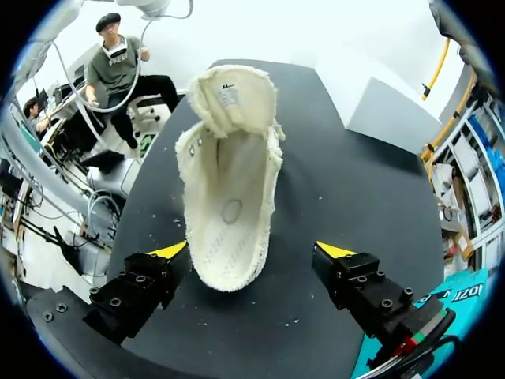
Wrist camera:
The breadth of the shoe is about 83 mm.
